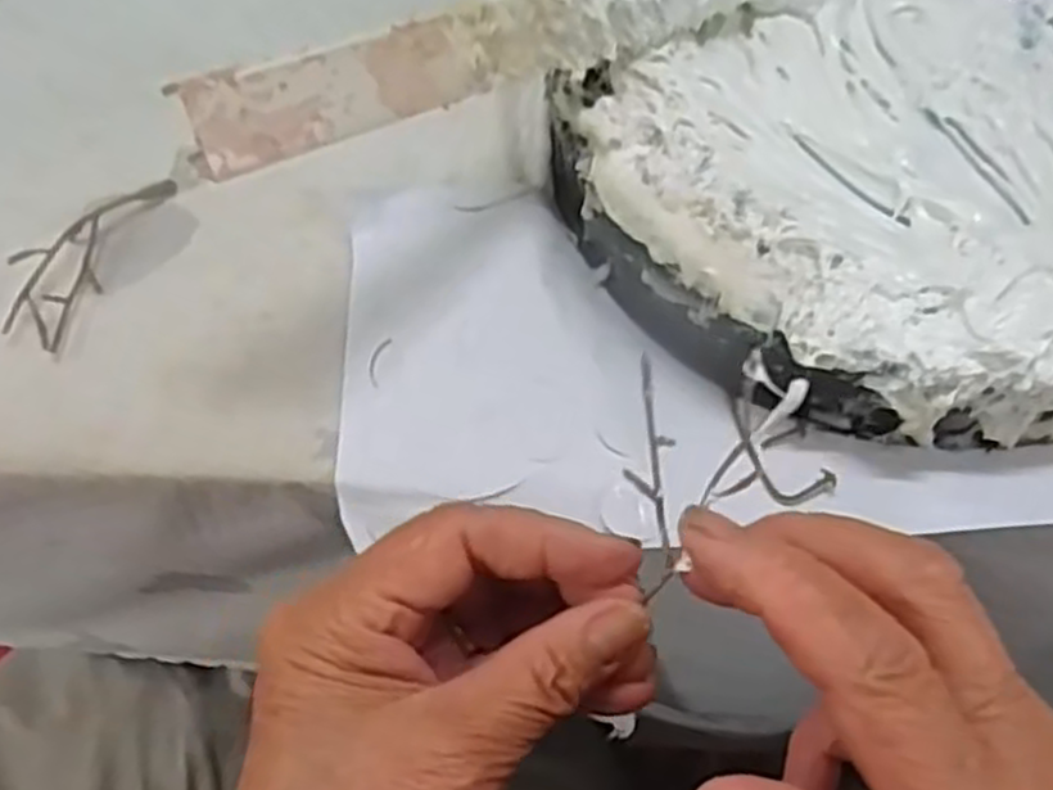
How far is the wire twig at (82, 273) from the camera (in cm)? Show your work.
Opposite edges: (171, 178), (42, 350)
Actual size ≈ 7.8 cm
Size in the image = √((171 - 42)² + (350 - 178)²) = 215 px
Focal length ≈ 980 px
Depth = focal length × actual size / size in the image = 980 × 7.8 / 215 = 35.6 cm
